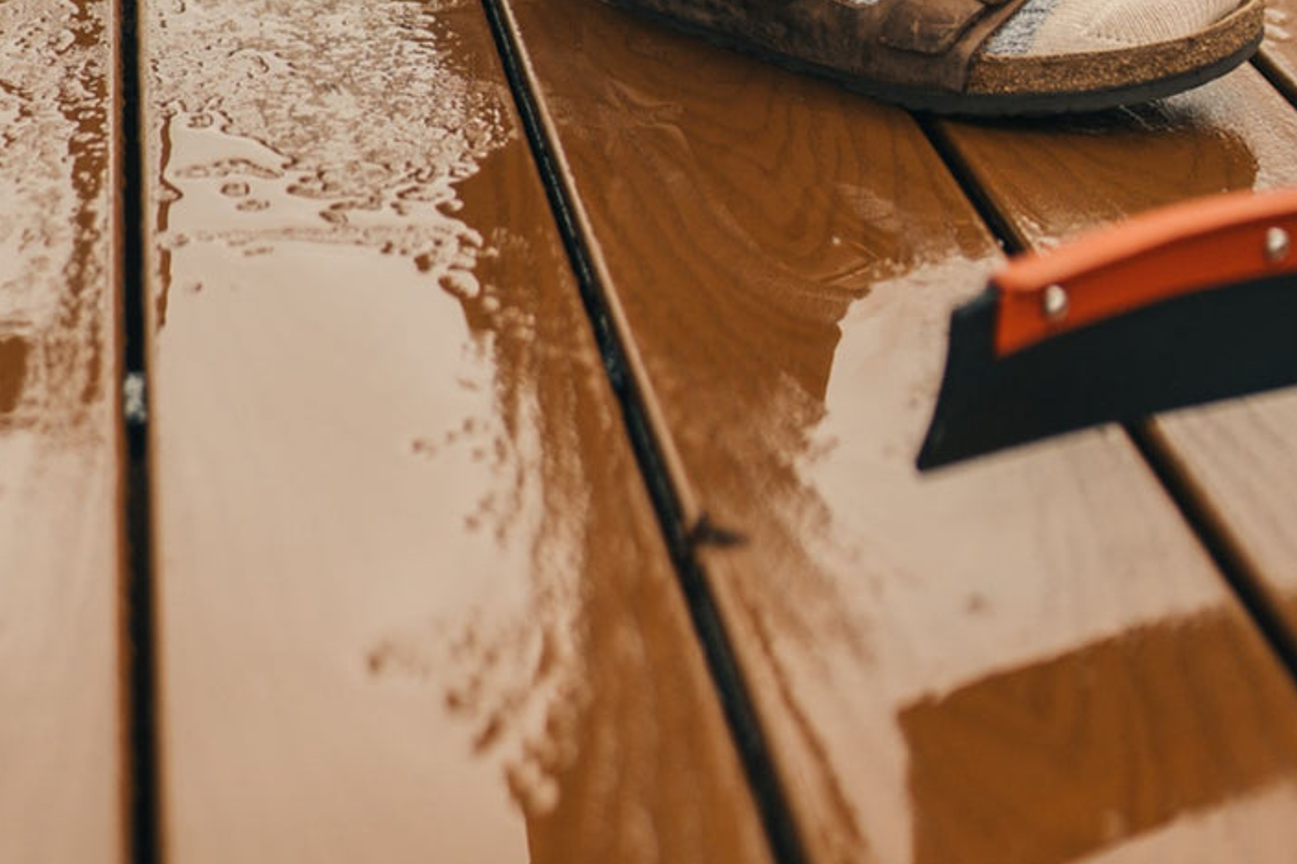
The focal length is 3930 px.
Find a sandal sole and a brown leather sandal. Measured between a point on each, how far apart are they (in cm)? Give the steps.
Sandal sole: at (1025, 69), depth ≈ 152.0 cm
Brown leather sandal: at (925, 8), depth ≈ 153.1 cm
Difference in the image plane ≈ 4.5 cm
Depth difference = 153.1 − 152.0 = 1.1 cm
Distance = √(difference in the image plane² + depth difference²) = √(4.5² + 1.1²) = 4.6 cm
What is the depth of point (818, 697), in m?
1.194
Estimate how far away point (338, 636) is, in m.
1.208
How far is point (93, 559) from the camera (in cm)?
122.9
